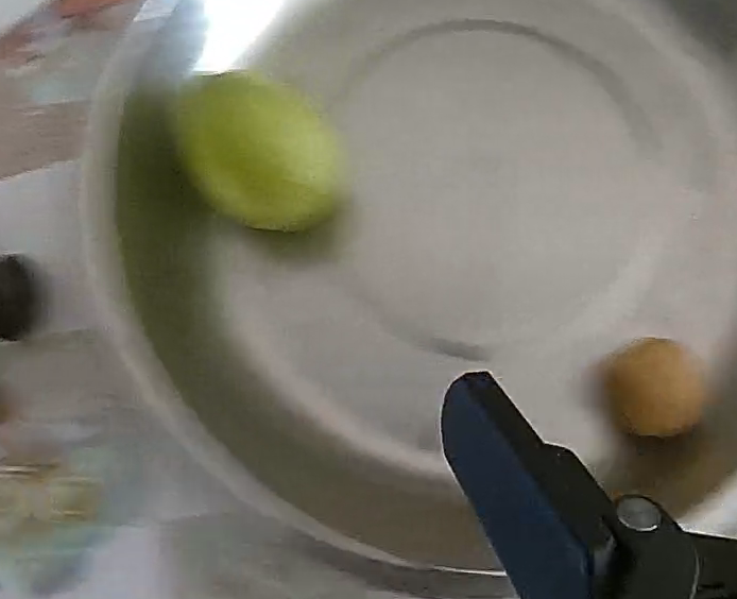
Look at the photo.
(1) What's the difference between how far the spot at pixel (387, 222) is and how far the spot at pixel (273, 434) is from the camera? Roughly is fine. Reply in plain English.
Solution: The spot at pixel (387, 222) is more remote from the camera than the spot at pixel (273, 434) by 3 cm.
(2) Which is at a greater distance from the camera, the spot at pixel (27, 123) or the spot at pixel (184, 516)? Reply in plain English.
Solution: Between the spot at pixel (27, 123) and the spot at pixel (184, 516), the greater distance from the camera belongs to the spot at pixel (27, 123).
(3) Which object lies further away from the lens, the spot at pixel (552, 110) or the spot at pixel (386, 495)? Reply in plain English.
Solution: Of the two, the spot at pixel (552, 110) and the spot at pixel (386, 495), the farther is the spot at pixel (552, 110).
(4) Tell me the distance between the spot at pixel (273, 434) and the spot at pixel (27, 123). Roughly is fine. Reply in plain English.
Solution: The distance from the spot at pixel (273, 434) to the spot at pixel (27, 123) is 15 cm.
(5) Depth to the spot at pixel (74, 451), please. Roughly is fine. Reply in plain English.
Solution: The spot at pixel (74, 451) sits 18 cm from the camera.
